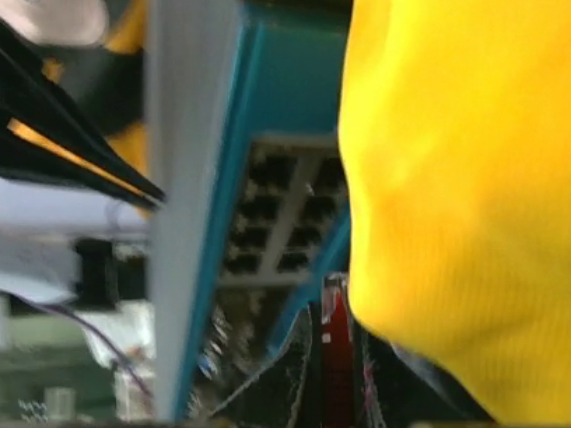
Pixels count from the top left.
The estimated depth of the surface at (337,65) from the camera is 10.0cm.
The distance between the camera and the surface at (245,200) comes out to 13.0cm.
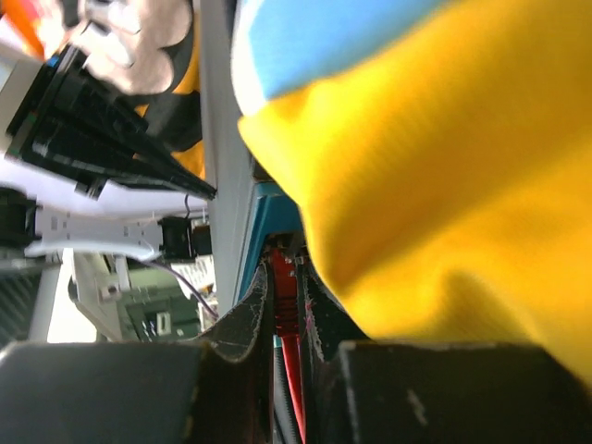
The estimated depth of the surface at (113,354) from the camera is 3.3cm.
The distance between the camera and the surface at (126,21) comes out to 48.9cm.
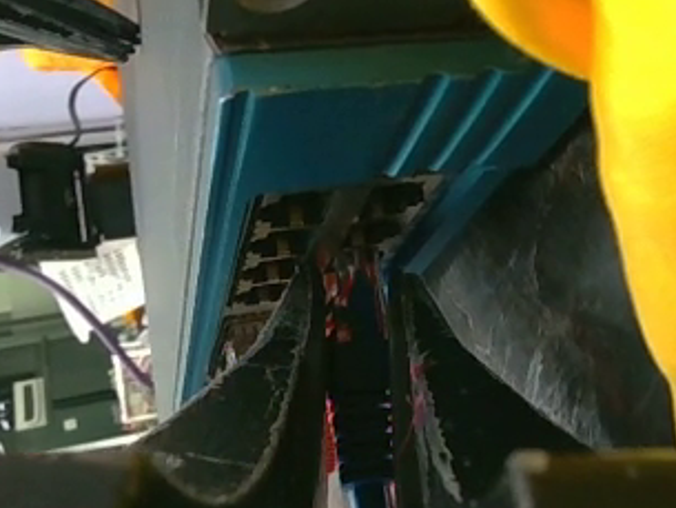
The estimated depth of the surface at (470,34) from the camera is 8.6cm.
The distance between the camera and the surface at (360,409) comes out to 12.4cm.
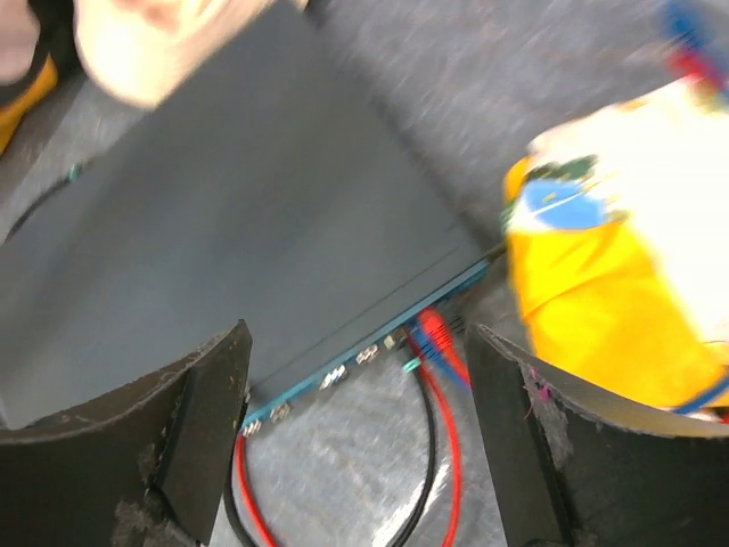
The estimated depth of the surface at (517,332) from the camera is 33.8cm.
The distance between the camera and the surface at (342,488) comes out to 36.6cm.
